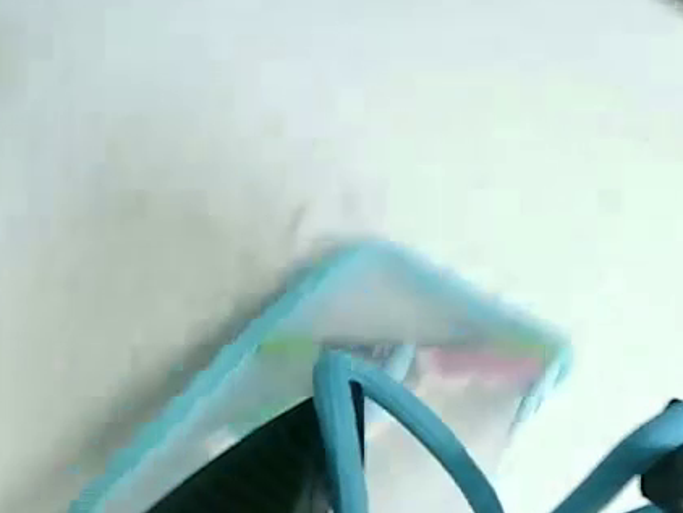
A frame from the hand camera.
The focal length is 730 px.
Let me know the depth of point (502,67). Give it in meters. 0.433 m
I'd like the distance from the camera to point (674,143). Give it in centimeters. 41.8 cm
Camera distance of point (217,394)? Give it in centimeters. 34.5 cm
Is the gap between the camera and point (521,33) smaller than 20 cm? no
